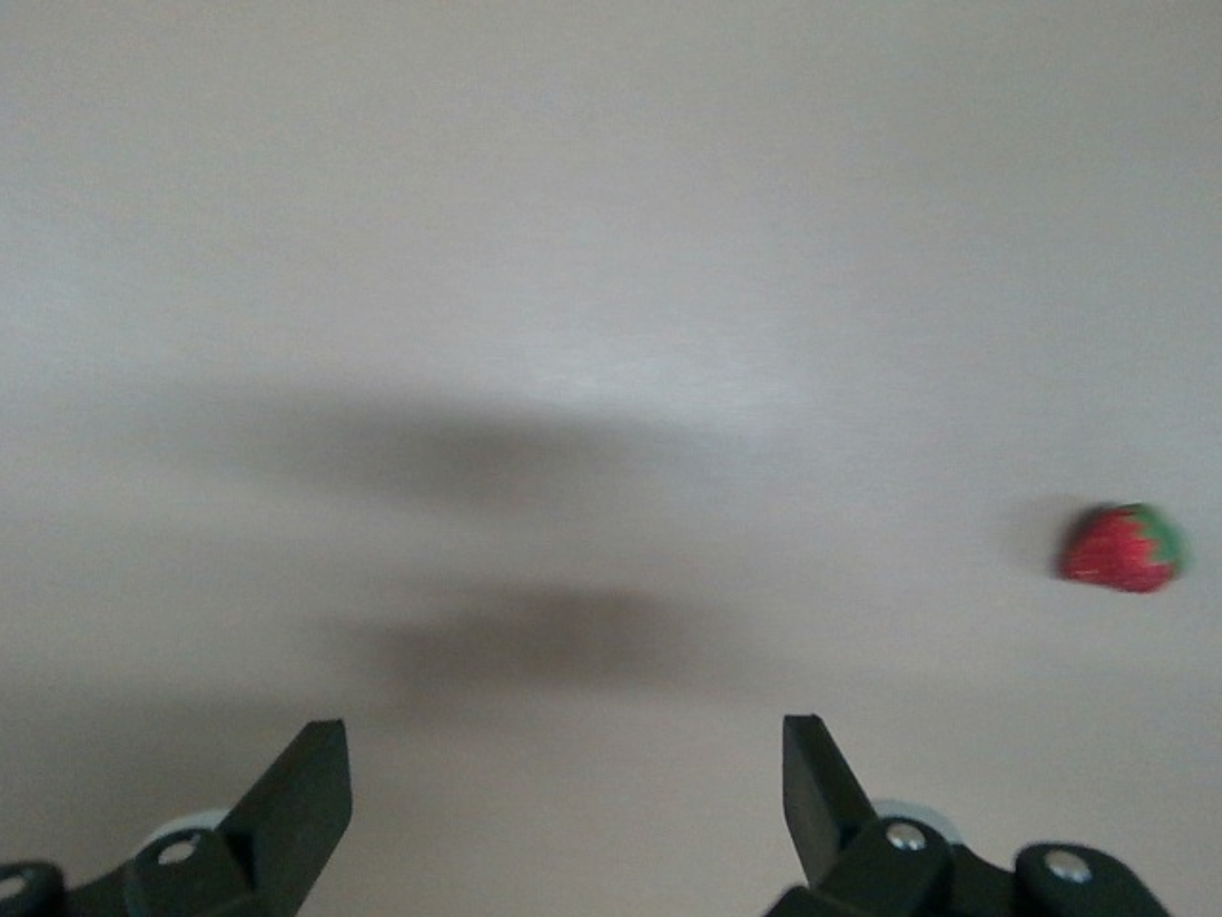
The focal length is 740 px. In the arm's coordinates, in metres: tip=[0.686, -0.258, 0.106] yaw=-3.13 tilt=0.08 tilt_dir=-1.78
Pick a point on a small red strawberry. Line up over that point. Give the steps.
Small red strawberry: pixel (1127, 549)
Going straight down, the gripper lands at: (579, 610)
Gap right in the image ≈ 0.192 m
Gap up in the image ≈ 0.024 m
Image right, in the arm's axes = (cos(yaw), sin(yaw)) = (cos(-3.13), sin(-3.13)) = (-1.000, -0.012)
Image up, in the arm's axes = (-sin(yaw), cos(yaw)) = (0.012, -1.000)
Move = gap right × image right + gap up × image up = 0.192 × (-1.000, -0.012) + 0.024 × (0.012, -1.000) = (-0.192, -0.026) m
Target = tip + move = (0.686, -0.258) + (-0.192, -0.026) = (0.494, -0.284) m
Distance to move = √((-0.192)² + (-0.026)²) = 0.194 m
Lined up before moving (within 0.02 m)? 0.194 ≥ 0.02, so no
